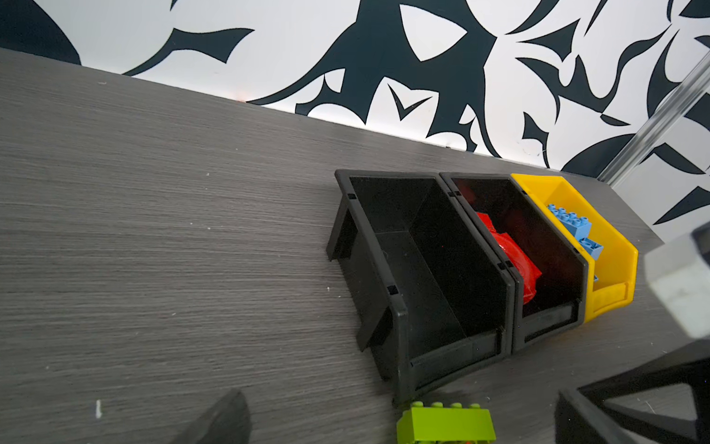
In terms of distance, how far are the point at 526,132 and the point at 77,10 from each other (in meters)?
0.72

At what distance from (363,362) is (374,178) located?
0.15 meters

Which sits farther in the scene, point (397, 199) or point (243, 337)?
point (397, 199)

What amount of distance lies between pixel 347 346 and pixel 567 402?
202 mm

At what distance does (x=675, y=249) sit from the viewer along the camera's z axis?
0.365 ft

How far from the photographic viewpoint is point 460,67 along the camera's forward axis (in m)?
0.53

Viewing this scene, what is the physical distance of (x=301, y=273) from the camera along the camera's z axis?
304 millimetres

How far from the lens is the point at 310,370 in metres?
0.24

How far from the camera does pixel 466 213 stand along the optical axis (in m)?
0.30

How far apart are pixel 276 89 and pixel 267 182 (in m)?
0.20

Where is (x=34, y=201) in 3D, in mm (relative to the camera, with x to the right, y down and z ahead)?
(-253, -15, 291)

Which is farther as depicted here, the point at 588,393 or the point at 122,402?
the point at 122,402

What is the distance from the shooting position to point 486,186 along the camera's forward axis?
1.224 ft

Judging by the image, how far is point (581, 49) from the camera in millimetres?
537

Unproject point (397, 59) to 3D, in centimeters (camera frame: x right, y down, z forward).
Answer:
(7.2, -24.4, 51.0)

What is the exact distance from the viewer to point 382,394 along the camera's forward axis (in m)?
0.24

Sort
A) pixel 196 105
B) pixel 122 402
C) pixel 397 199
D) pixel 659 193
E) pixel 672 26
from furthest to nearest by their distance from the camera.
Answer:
pixel 659 193
pixel 672 26
pixel 196 105
pixel 397 199
pixel 122 402

